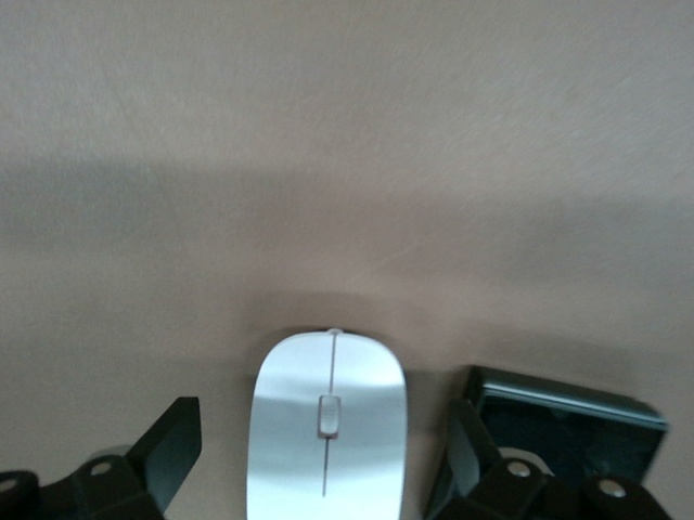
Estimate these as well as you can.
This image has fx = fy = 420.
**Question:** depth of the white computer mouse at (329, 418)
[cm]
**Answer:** 14.5 cm

